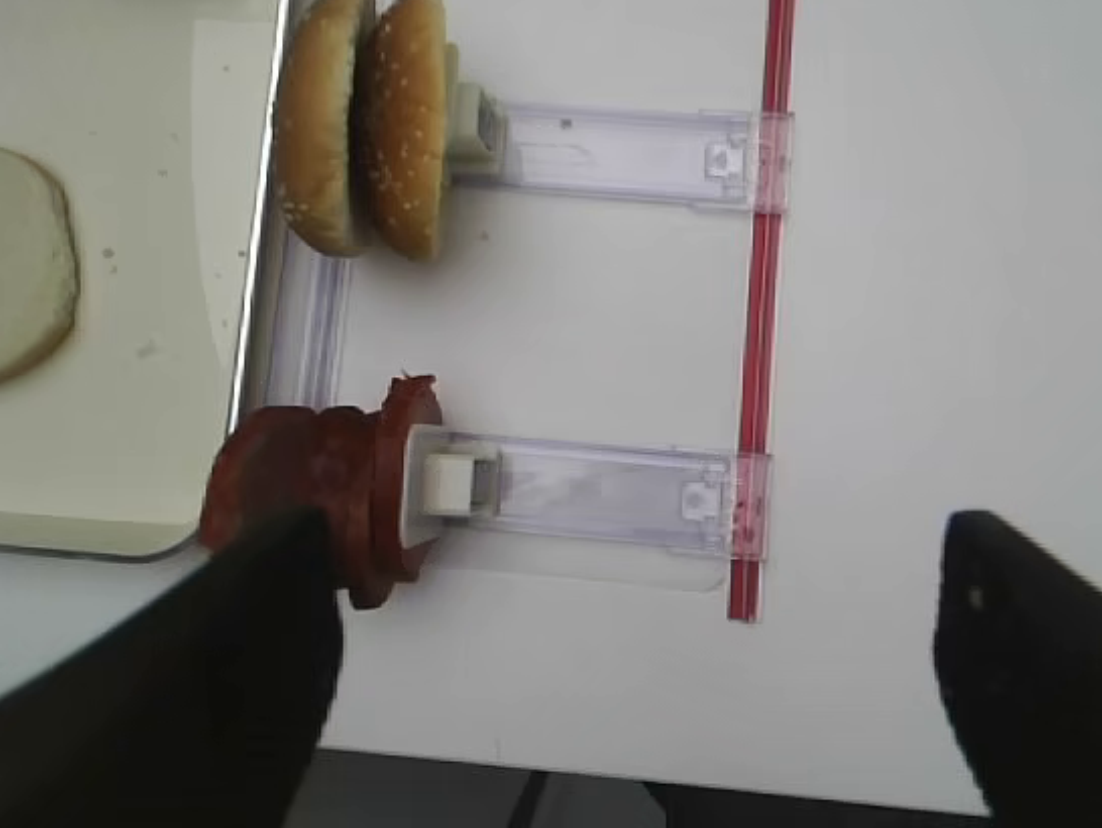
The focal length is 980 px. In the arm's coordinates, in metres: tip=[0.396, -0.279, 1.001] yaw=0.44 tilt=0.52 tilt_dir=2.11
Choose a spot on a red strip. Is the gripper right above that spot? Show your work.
Red strip: at (765, 237)
Where the gripper would land: (670, 494)
Error right in the image ≈ 0.036 m
Error up in the image ≈ 0.096 m
Image right, in the arm's axes = (cos(yaw), sin(yaw)) = (cos(0.44), sin(0.44)) = (0.905, 0.426)
Image up, in the arm's axes = (-sin(yaw), cos(yaw)) = (-0.426, 0.905)
Move = error right × image right + error up × image up = 0.036 × (0.905, 0.426) + 0.096 × (-0.426, 0.905) = (-0.008, 0.102) m
Goal = tip + move = (0.396, -0.279) + (-0.008, 0.102) = (0.388, -0.177) m
Length of the move = √((-0.008)² + 0.102²) = 0.102 m
Lined up (within 0.02 m)? 0.102 ≥ 0.02, so no
